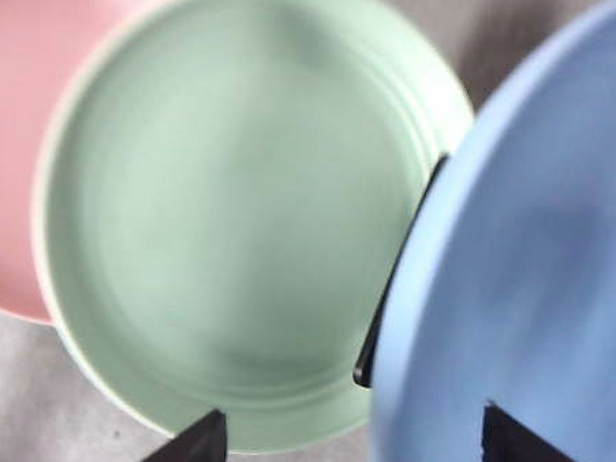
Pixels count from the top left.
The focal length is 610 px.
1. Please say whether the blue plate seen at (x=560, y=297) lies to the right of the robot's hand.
Yes
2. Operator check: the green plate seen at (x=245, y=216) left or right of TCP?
Looks like left.
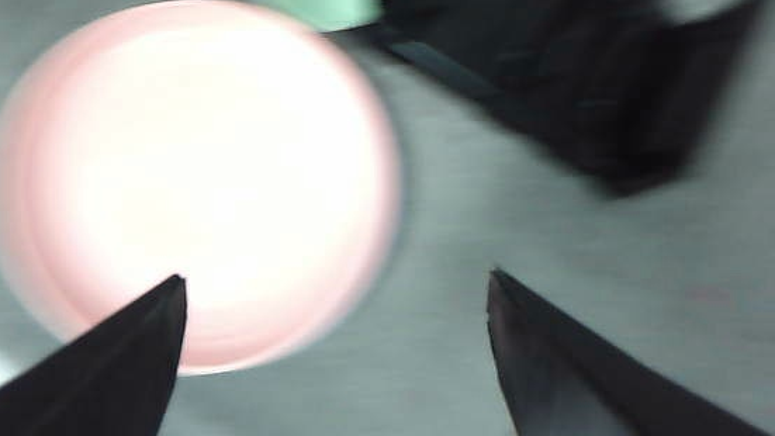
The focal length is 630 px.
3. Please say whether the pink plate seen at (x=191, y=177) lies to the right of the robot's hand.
No
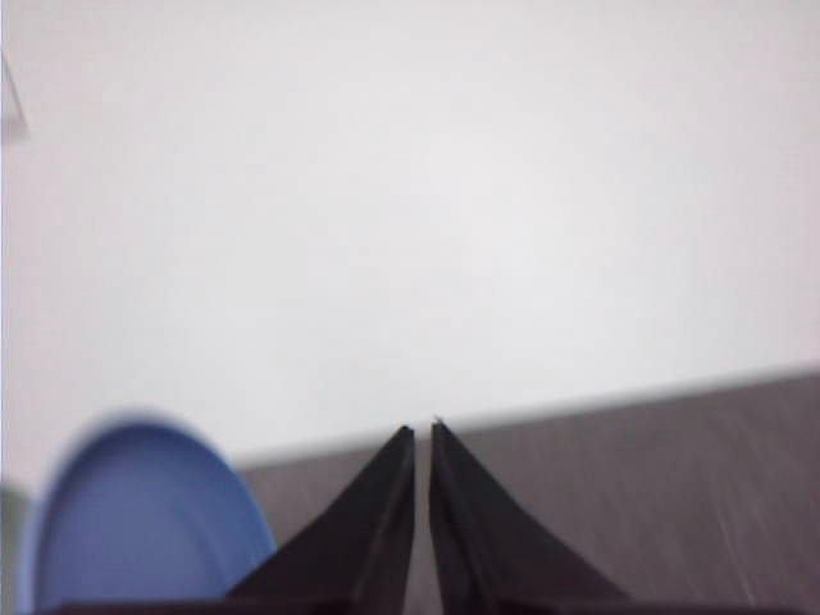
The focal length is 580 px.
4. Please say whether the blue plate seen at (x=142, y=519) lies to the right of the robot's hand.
No
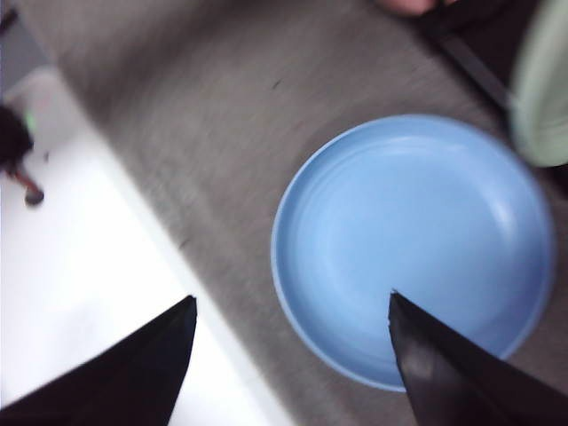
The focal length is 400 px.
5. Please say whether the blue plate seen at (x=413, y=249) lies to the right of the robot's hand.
Yes
